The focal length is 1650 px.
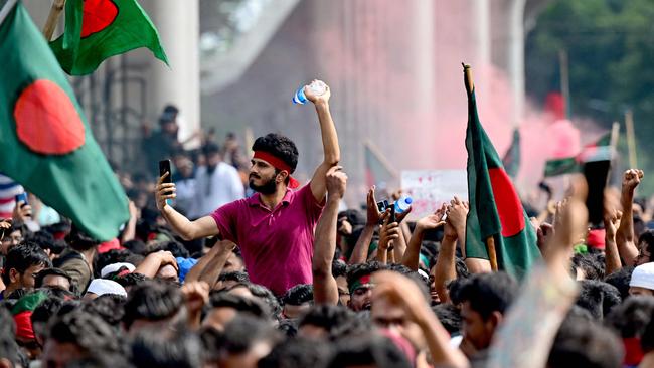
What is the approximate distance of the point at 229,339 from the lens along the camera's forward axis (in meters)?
5.71

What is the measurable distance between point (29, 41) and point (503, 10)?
43579 mm

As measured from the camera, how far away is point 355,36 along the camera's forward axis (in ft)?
131

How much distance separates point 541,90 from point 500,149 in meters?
28.0

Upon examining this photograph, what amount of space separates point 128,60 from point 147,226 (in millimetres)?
9335

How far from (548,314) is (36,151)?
3035mm

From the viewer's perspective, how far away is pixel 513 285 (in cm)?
645

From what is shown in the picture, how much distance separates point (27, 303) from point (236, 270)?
5.78 ft

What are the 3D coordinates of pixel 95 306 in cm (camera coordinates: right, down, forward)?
(-97, 51, 688)

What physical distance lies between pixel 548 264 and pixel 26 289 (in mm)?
4903

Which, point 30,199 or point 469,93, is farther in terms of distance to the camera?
point 30,199

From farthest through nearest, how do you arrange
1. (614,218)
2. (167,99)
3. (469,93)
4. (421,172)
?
(167,99), (421,172), (614,218), (469,93)

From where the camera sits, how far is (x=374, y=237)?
11305 millimetres

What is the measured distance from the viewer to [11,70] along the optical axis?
7375 mm

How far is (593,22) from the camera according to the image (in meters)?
77.4

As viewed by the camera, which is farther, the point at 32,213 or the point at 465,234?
the point at 32,213

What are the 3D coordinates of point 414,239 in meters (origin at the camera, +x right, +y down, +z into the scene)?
(0.48, 0.31, 9.13)

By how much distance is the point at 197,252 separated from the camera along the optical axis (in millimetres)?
12477

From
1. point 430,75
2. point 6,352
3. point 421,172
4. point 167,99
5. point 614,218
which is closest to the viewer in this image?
point 6,352

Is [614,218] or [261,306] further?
[614,218]

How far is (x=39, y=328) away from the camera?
7570 millimetres

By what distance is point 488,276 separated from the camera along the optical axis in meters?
6.45

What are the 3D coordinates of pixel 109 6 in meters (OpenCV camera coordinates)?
(-1.20, -0.98, 9.10)
